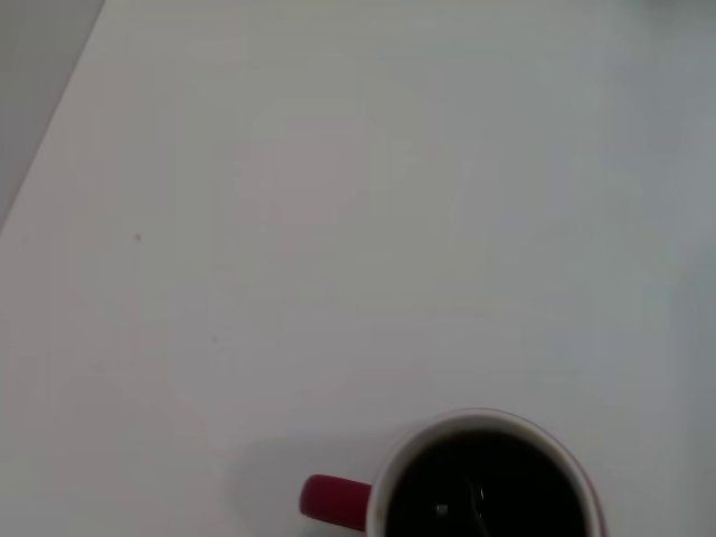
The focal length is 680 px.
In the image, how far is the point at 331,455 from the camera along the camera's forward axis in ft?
1.15

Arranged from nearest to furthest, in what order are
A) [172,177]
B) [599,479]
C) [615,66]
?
1. [599,479]
2. [615,66]
3. [172,177]

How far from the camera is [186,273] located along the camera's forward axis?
1.382ft

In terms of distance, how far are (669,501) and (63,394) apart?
0.33 meters

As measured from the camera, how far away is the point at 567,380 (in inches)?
13.29

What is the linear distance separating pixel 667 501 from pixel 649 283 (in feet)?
0.35

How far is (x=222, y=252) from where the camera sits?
0.42 m

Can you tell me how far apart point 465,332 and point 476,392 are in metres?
0.03

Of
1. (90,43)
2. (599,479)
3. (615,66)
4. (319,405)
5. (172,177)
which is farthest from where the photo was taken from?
(90,43)

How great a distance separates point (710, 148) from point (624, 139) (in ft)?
0.14

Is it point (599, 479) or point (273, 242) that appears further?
point (273, 242)

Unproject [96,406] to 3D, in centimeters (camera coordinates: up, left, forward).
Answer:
(-7.8, 14.6, 39.5)

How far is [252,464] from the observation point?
1.174 ft

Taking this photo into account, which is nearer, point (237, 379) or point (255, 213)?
point (237, 379)

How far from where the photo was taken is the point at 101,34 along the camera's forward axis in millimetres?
539

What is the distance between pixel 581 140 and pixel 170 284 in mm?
258

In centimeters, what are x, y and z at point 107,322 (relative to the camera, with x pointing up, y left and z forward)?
(-3.1, 14.8, 41.9)

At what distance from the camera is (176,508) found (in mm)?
358

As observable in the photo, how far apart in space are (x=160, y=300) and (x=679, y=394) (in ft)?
0.95

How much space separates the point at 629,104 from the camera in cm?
39.7

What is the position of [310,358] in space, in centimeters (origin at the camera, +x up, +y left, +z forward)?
(-4.8, 2.2, 37.6)

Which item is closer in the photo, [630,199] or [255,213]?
[630,199]

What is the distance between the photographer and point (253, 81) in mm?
479
